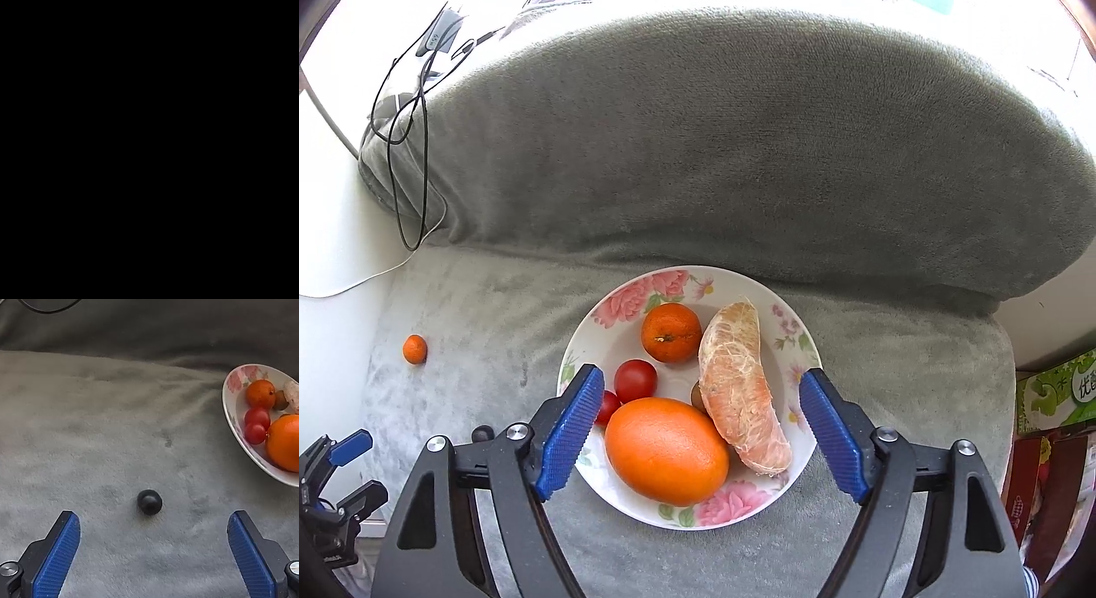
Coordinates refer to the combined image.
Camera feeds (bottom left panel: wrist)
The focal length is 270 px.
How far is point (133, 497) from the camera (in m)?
0.24
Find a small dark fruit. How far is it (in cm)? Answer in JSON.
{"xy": [150, 501], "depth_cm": 22.9}
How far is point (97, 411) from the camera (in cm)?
27.8
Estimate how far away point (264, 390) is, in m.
0.31
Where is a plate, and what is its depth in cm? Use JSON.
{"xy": [231, 398], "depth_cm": 30.9}
